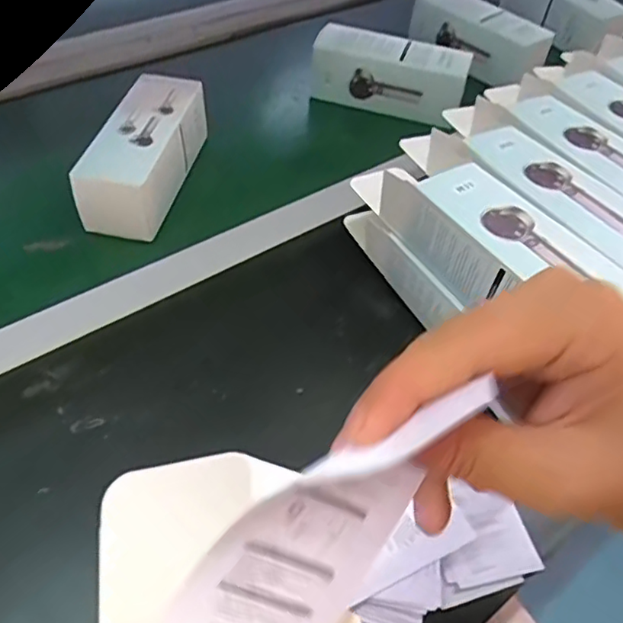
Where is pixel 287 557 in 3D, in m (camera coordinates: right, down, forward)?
(-0.007, 0.070, 0.172)

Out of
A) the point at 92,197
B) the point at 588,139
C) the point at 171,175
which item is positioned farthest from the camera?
the point at 171,175

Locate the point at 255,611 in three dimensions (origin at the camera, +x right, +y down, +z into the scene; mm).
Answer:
(-16, 85, 171)

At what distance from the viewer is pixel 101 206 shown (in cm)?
47.8

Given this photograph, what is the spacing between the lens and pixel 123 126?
50.8 cm

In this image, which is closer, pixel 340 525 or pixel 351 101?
pixel 340 525

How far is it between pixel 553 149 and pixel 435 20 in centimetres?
36.6

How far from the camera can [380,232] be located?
44.5 centimetres

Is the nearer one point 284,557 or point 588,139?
point 284,557

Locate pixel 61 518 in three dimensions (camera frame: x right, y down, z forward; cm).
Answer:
(-14.8, 12.2, 35.6)

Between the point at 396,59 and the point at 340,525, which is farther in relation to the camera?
the point at 396,59

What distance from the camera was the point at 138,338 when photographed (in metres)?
0.428

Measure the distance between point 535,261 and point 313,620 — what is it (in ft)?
0.792

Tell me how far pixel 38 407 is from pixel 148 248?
0.167 metres

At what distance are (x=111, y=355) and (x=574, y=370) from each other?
33.4 cm

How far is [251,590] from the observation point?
16.9 centimetres

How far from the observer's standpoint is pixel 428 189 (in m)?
0.374

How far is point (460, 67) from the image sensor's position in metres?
0.616

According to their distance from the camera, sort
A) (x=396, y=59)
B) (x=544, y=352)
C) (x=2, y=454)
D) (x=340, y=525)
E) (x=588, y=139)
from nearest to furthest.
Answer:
(x=544, y=352), (x=340, y=525), (x=2, y=454), (x=588, y=139), (x=396, y=59)

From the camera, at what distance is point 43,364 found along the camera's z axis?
16.26 inches

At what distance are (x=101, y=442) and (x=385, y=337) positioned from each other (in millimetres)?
214

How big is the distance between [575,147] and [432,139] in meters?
0.098

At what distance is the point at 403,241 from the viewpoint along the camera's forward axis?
0.422 m
